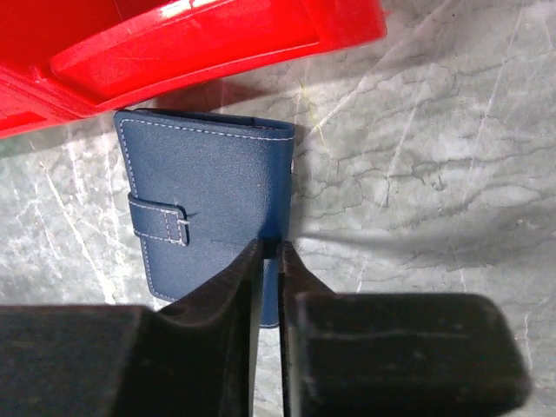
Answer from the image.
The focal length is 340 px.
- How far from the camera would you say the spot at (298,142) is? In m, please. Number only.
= 0.139
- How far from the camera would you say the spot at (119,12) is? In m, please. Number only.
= 0.141
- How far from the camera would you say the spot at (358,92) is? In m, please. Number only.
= 0.121
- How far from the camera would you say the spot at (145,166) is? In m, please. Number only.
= 0.146
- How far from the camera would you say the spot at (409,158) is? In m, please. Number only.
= 0.124
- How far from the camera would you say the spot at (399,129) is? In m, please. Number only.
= 0.121
